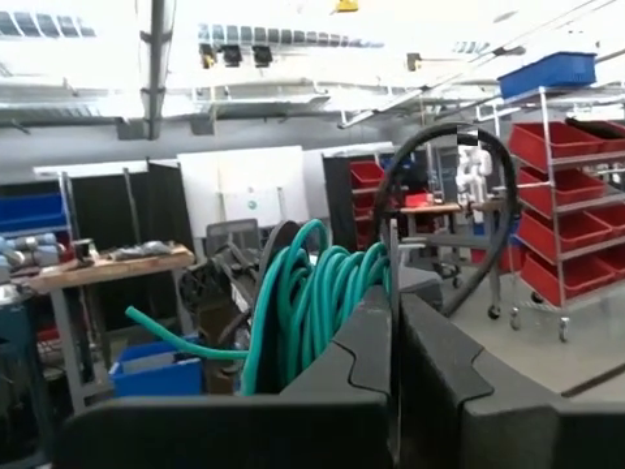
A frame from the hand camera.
- Find the real distance, not the image one, between the point at (348, 155) and the point at (201, 123).
- 1.85 m
- Depth reading at the point at (348, 155)?
- 5.22 m
- Judging from the image, how far is the point at (452, 43) from the point at (572, 318)?
- 3.35 m
- Does the point at (593, 129) appear closer to the camera than the point at (376, 160) in this picture? (Y/N)
- Y
- What distance separates the point at (376, 160) from the point at (593, 129)?
- 2.60 m
- For this image, determine the depth of the point at (452, 43).
- 4.77 m
- Please tell me the depth of the point at (572, 318) as seen from the camera.
- 3.14 m
- From the camera, how far is the point at (546, 162)?
- 2.72 m
